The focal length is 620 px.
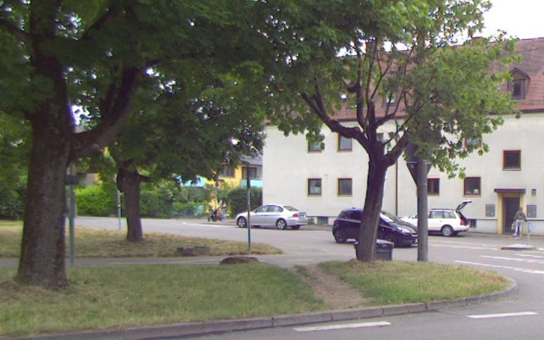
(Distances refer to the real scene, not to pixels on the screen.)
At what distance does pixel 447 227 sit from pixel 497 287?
2143 cm

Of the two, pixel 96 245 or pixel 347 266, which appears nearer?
pixel 347 266

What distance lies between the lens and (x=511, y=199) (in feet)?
113

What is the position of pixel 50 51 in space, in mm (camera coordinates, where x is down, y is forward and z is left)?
(-1582, 9707, 3073)

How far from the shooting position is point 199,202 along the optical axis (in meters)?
68.2

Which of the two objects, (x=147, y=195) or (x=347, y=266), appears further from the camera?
(x=147, y=195)

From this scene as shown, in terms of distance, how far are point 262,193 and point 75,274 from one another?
105 feet

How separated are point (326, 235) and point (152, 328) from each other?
19.3m

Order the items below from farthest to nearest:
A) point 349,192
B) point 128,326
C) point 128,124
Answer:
point 349,192, point 128,124, point 128,326

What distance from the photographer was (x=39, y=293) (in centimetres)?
933

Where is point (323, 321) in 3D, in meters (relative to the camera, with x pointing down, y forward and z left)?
(2.07, 8.72, -0.73)

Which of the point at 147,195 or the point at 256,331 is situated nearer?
the point at 256,331

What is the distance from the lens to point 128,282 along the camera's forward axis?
10.3 metres

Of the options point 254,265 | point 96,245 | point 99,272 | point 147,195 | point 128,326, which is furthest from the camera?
point 147,195

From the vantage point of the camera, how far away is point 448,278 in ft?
39.1

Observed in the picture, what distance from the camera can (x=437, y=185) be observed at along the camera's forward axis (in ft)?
120

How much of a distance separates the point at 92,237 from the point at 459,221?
19.0 metres

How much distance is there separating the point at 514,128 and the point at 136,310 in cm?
3017

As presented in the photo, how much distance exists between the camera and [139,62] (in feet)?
36.0

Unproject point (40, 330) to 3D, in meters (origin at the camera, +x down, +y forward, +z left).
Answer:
(1.82, 7.68, 2.64)

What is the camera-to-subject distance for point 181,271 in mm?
12450

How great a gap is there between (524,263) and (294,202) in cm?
2517

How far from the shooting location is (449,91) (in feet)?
39.5
